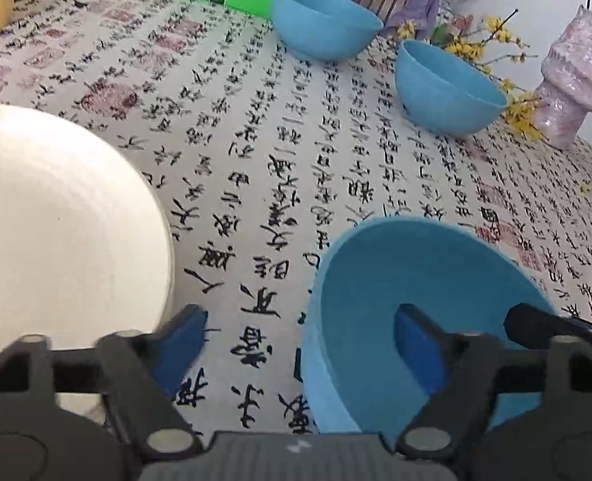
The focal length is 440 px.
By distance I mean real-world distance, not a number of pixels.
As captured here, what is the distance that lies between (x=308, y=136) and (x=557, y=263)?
0.916ft

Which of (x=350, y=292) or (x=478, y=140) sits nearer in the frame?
(x=350, y=292)

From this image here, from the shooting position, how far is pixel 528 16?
1392mm

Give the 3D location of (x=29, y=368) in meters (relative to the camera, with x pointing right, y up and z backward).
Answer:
(-0.059, -0.030, -0.082)

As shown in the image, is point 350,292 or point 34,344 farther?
point 350,292

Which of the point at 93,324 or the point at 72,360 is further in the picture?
the point at 93,324

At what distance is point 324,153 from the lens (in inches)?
14.74

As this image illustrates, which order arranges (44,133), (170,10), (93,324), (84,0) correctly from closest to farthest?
(93,324)
(44,133)
(84,0)
(170,10)

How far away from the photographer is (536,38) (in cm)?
133.5

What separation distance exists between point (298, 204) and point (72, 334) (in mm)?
182

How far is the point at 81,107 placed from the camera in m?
0.308

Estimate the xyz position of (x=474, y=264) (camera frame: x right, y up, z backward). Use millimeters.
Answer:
(97, -14, -225)

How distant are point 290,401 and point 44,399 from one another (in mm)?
156

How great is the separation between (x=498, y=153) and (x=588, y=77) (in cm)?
24.3

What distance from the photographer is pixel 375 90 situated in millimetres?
523

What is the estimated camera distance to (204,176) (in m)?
0.302

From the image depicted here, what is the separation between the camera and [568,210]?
1.605 ft

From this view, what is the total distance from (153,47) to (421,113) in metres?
0.305

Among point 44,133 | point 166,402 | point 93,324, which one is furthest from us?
point 44,133

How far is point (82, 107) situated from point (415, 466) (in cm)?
34.2

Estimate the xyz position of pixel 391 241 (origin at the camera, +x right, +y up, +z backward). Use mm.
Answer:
(48, -1, -216)

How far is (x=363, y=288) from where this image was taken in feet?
0.709

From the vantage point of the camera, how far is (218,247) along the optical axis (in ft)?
0.861
